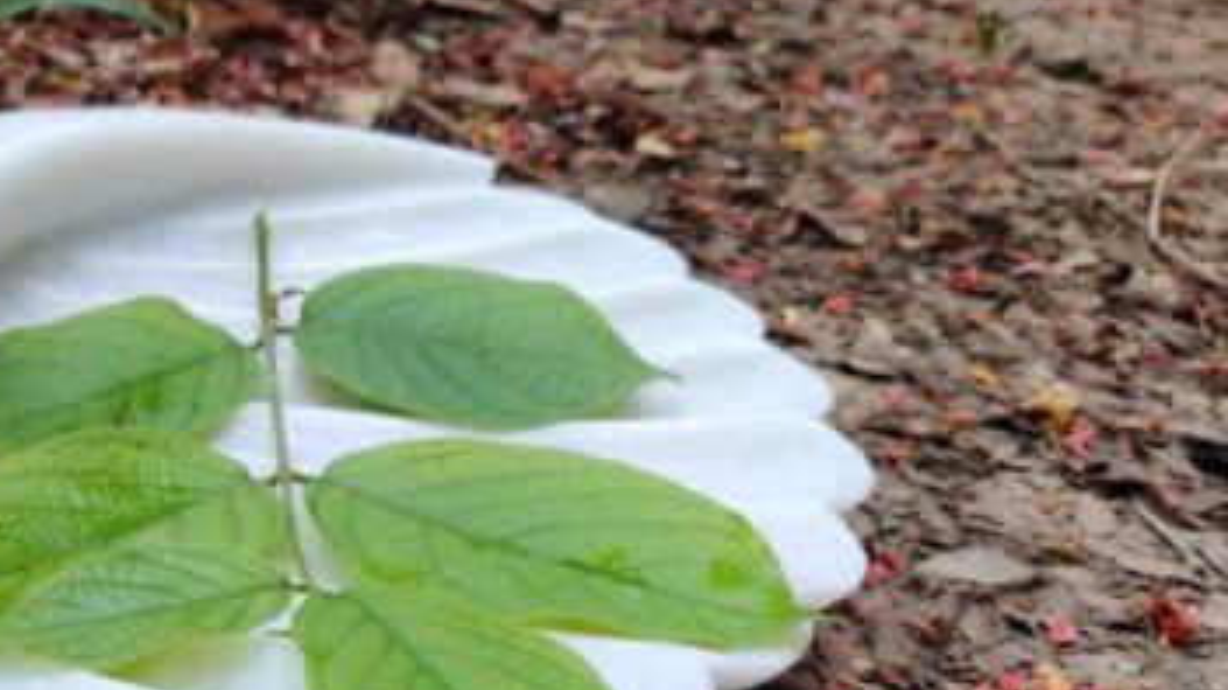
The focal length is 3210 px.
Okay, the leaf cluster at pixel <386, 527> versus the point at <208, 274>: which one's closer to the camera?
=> The leaf cluster at pixel <386, 527>
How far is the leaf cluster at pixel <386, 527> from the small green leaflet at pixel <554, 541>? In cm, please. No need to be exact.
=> Approximately 3 centimetres
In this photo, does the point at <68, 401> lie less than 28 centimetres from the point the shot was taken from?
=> No
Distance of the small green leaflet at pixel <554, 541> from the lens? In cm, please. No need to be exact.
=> Approximately 58 centimetres
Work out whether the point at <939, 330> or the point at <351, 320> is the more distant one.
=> The point at <939, 330>
